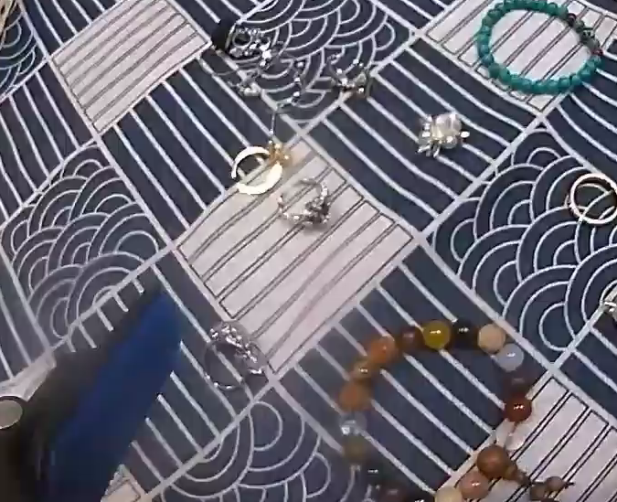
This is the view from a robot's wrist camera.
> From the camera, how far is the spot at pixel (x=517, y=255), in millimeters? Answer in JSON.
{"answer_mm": 207}
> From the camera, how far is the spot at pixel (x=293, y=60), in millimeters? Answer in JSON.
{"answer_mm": 255}
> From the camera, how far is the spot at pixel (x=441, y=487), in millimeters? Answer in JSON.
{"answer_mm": 188}
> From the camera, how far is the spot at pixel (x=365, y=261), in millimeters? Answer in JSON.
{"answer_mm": 217}
